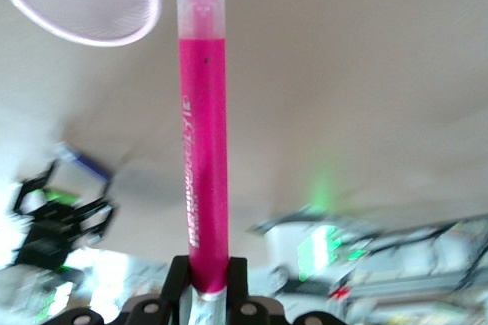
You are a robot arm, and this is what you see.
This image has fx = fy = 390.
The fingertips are 233 millimeters off the tabletop.
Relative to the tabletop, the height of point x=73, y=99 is 0 millimeters.
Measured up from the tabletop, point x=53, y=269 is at 162 millimeters.
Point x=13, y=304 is 217 millimeters above the tabletop.
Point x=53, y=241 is 123 millimeters above the tabletop.
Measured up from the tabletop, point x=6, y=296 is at 209 millimeters.
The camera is 264 millimeters above the tabletop.
